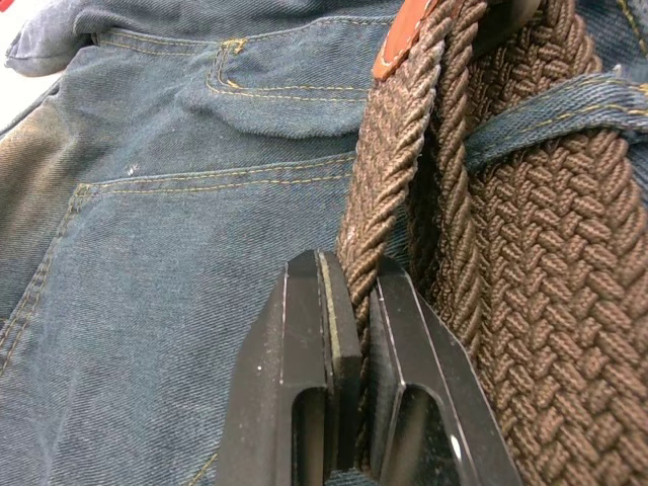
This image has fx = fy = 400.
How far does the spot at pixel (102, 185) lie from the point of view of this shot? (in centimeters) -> 20.6
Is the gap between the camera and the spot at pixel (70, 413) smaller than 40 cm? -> Yes
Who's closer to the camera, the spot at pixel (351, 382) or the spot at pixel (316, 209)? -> spot at pixel (351, 382)
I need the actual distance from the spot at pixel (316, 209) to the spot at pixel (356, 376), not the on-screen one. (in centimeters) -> 7.8
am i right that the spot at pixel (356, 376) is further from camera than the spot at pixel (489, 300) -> No
